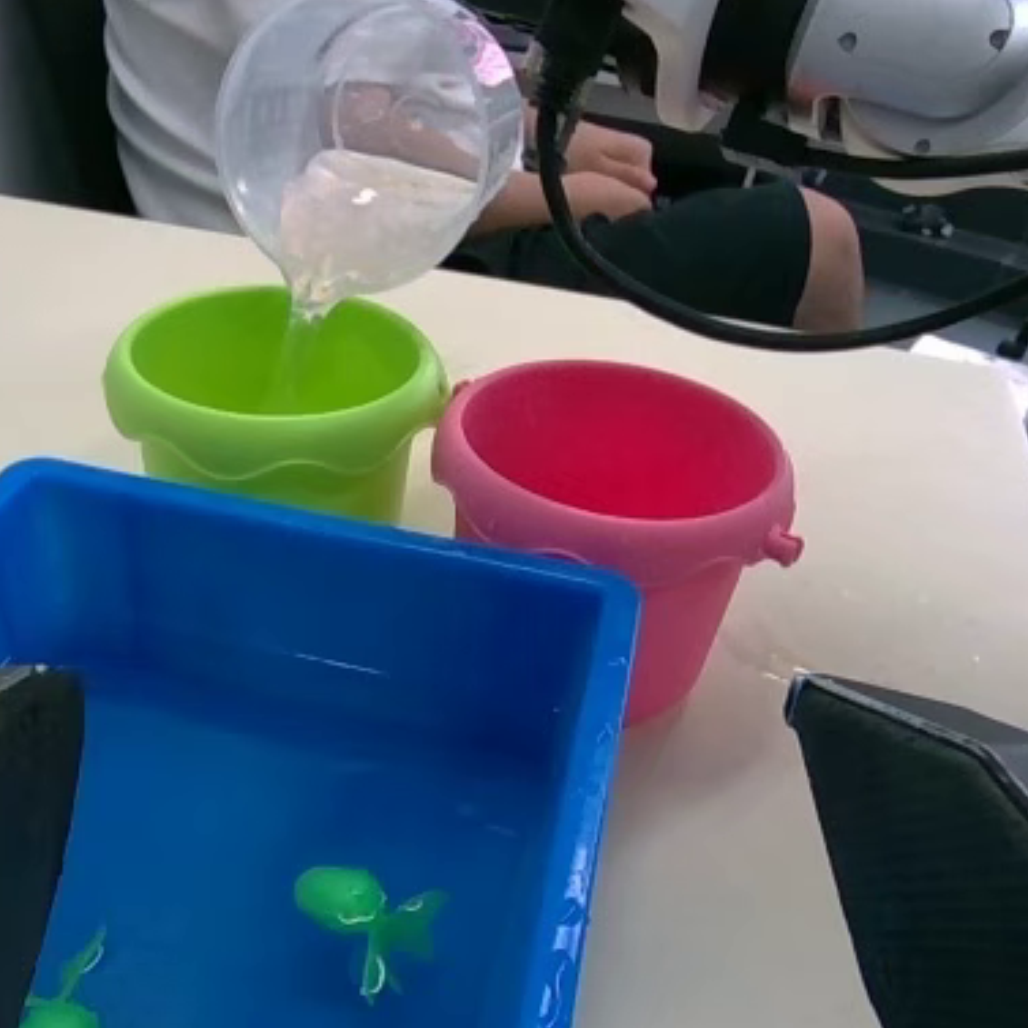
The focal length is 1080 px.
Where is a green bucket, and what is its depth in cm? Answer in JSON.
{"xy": [197, 372], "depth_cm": 40.7}
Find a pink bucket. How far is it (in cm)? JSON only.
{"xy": [633, 470], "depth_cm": 39.4}
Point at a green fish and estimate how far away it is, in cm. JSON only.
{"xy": [342, 898], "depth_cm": 27.0}
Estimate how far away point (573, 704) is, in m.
0.283
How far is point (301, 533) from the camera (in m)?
0.311
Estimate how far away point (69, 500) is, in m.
0.325
